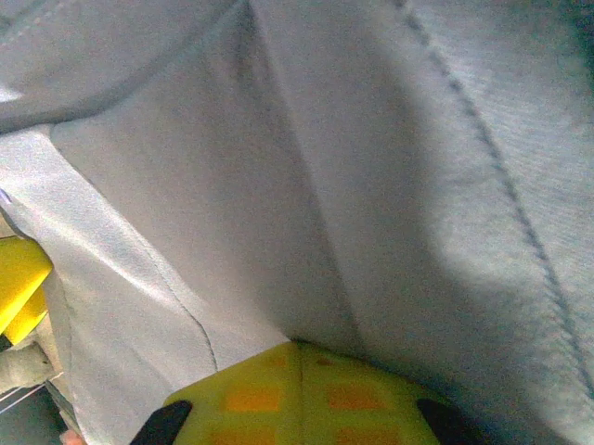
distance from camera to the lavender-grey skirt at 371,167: 2.5 inches
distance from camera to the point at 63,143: 4.9 inches
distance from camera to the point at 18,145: 5.5 inches
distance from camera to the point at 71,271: 6.8 inches
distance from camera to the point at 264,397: 2.6 inches
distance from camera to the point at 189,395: 2.6 inches
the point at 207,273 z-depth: 4.2 inches
